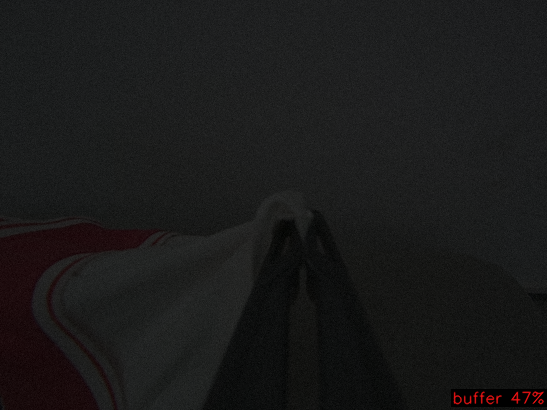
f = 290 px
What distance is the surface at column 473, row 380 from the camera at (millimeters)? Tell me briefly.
About 280 millimetres.
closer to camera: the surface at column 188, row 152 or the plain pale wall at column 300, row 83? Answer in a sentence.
That would be the plain pale wall at column 300, row 83.
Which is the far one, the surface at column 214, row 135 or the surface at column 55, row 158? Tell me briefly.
The surface at column 55, row 158, I'd say.
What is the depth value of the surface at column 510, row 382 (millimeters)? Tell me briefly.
276 millimetres, roughly.
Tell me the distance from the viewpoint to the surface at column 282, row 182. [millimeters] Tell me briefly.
Estimated at 553 millimetres.
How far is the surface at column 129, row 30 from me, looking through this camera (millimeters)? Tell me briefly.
420 millimetres, roughly.
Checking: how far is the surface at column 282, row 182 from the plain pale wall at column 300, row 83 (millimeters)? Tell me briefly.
190 millimetres
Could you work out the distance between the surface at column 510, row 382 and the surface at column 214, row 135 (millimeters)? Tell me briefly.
Just about 533 millimetres.
